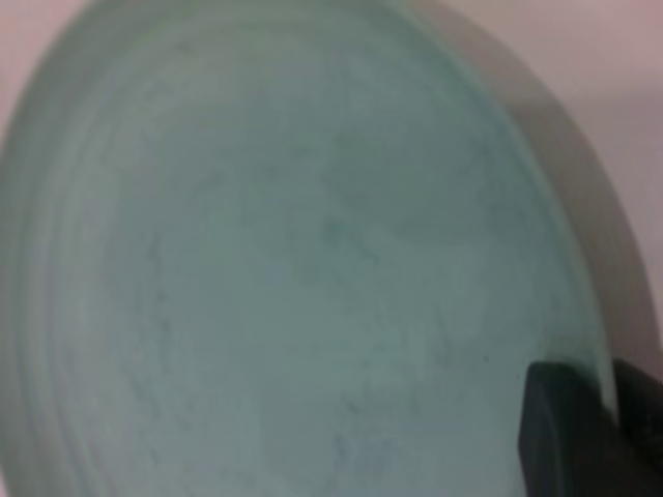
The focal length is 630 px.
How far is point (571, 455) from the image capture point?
0.09 m

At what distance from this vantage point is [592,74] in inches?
4.99

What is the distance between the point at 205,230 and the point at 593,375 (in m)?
0.11

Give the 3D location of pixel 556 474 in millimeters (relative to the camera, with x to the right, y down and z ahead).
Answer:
(32, 31, 89)

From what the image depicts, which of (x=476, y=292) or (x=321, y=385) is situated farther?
(x=321, y=385)

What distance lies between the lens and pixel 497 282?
0.14 m

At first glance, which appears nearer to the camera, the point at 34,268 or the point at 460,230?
the point at 460,230

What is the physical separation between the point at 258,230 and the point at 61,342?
0.09m

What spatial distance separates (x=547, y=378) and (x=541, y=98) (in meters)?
0.06

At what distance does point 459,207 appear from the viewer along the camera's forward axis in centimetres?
13.9

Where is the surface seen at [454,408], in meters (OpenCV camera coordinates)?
(0.029, 0.035, 0.142)

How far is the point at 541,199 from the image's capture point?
0.429ft

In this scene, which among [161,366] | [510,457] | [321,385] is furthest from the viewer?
[161,366]

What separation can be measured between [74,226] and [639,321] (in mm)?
168

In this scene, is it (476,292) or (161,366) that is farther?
(161,366)

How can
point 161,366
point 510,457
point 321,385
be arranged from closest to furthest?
point 510,457
point 321,385
point 161,366

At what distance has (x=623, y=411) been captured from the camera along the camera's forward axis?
117 millimetres

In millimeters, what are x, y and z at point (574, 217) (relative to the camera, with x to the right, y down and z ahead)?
(50, -7, 128)

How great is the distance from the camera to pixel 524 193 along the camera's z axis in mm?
132

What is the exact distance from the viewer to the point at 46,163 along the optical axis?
0.21 meters

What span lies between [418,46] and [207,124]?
0.06 meters

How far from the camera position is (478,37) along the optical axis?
5.44 inches

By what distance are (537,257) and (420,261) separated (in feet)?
0.09
